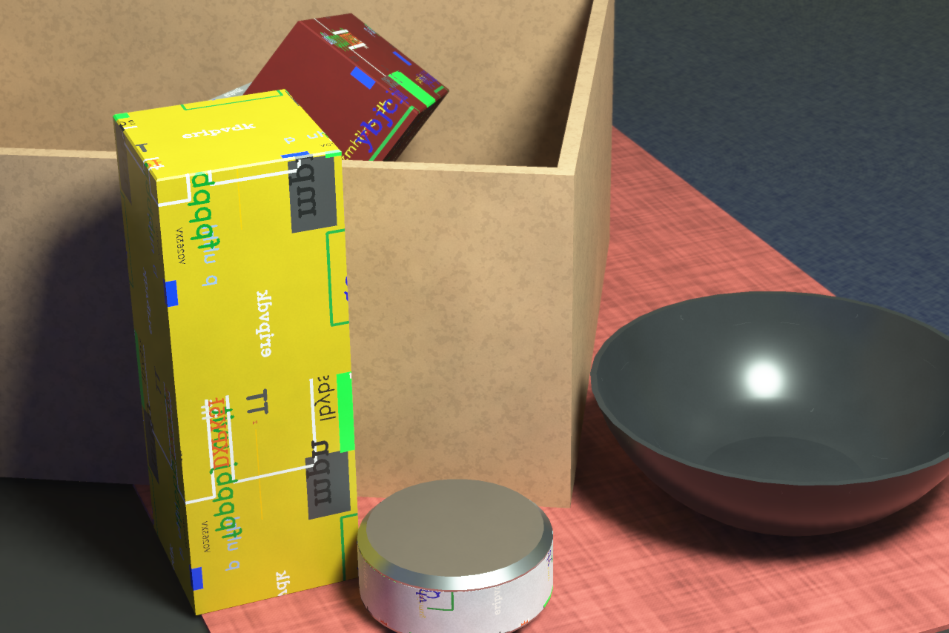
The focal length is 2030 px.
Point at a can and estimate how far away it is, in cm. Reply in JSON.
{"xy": [455, 559], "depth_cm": 85.5}
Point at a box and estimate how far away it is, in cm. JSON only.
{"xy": [242, 344], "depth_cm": 83.1}
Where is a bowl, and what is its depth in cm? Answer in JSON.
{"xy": [780, 408], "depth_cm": 101.4}
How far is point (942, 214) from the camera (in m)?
2.81
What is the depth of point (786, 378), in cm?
101.9
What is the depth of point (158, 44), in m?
1.19
